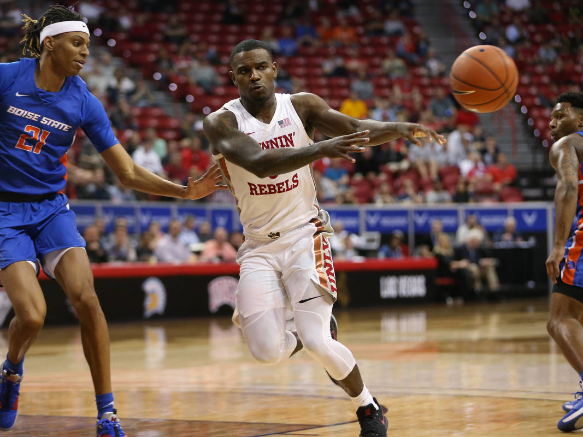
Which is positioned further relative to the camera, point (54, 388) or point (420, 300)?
point (420, 300)

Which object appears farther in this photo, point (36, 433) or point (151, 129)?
point (151, 129)

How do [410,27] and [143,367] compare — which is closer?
[143,367]

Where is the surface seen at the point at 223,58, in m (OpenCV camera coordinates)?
(-1.71, -4.01, 22.17)

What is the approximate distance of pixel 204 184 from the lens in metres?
5.75

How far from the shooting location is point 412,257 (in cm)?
1799

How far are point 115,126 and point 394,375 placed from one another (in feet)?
36.3

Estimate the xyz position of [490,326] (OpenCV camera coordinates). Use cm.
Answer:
(277, 151, 1231)

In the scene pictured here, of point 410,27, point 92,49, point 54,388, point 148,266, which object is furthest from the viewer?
point 410,27

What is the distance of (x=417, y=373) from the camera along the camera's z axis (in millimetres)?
7878

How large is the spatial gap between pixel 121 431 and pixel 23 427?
1069mm

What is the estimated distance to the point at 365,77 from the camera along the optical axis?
894 inches

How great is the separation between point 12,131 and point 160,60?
53.2 ft

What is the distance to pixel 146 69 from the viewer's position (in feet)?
69.2

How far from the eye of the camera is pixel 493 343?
10131 millimetres

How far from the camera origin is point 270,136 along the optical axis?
5.11 m

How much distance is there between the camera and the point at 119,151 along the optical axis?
215 inches

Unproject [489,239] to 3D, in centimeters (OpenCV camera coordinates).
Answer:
(419, 45, 1876)

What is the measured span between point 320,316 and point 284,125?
3.70 ft

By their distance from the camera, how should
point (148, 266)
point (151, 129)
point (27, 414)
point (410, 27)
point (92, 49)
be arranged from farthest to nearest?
point (410, 27)
point (92, 49)
point (151, 129)
point (148, 266)
point (27, 414)

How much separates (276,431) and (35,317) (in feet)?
5.14

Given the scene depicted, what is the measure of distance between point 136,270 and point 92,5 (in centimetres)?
990

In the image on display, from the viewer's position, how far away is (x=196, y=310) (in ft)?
48.1
